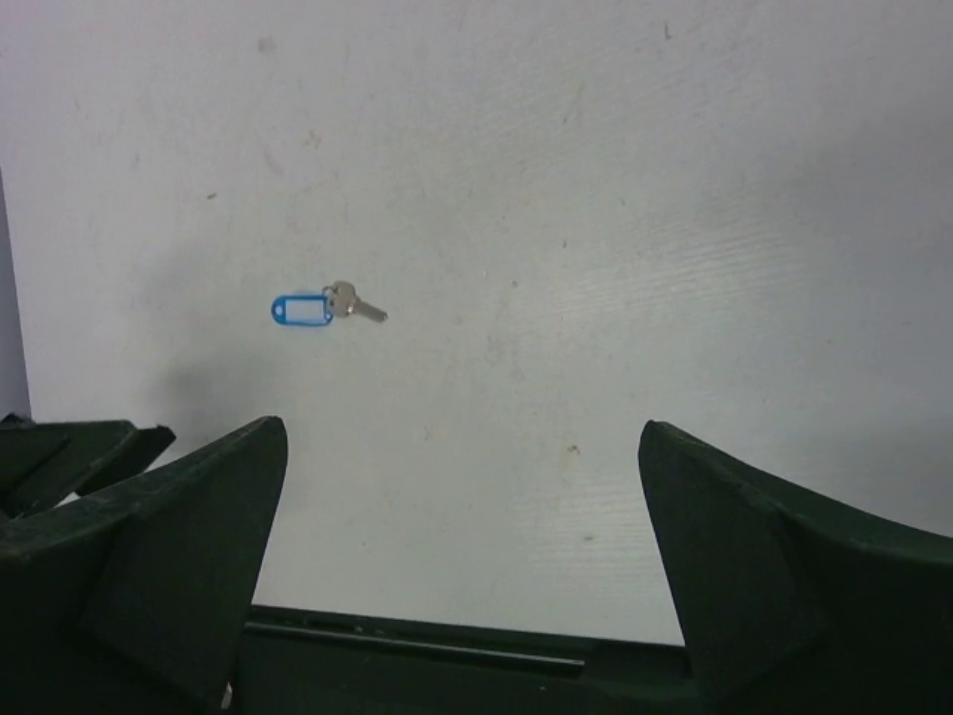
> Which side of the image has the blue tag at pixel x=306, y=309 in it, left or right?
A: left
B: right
A
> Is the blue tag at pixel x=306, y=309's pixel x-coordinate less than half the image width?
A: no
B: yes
B
